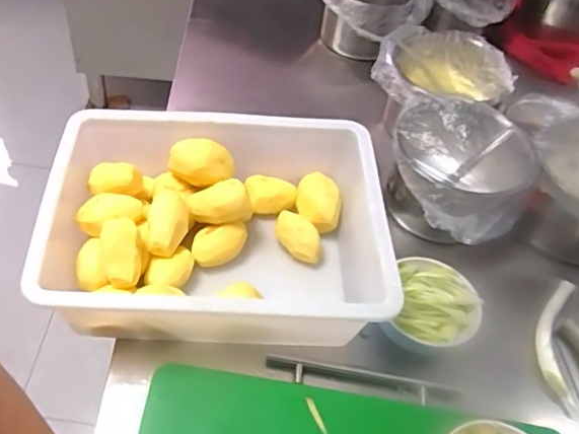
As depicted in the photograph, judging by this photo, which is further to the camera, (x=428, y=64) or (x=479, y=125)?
(x=428, y=64)

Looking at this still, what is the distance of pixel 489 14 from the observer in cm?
97.6

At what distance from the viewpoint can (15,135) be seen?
228.1cm

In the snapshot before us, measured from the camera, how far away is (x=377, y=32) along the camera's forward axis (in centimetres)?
94.7

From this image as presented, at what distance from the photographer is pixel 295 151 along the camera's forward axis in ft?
2.322

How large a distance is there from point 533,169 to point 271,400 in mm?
397

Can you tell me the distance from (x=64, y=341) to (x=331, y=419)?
964 millimetres

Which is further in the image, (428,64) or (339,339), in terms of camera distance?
(428,64)

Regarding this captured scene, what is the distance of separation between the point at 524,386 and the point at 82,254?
49.9 centimetres

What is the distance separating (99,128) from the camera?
663 millimetres

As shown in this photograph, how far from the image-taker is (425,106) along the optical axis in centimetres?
72.7

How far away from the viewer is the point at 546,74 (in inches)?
40.50

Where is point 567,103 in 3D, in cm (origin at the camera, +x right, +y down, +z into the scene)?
(37.9, -15.6, 84.4)

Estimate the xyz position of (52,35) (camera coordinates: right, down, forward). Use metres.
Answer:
(-0.996, -0.758, 2.271)

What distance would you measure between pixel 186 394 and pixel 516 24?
89.3 centimetres

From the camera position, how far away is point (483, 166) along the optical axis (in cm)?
73.1

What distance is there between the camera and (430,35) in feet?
2.813

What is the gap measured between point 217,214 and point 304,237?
0.351 ft

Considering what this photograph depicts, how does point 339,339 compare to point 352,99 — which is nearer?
point 339,339

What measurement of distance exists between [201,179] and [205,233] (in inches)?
2.52

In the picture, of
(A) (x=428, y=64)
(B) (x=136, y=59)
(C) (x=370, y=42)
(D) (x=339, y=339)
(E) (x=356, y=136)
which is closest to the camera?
(D) (x=339, y=339)

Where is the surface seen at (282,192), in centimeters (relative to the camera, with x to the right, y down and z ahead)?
(-1.2, -3.2, 73.4)

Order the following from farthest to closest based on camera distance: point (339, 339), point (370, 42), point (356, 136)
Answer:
point (370, 42), point (356, 136), point (339, 339)
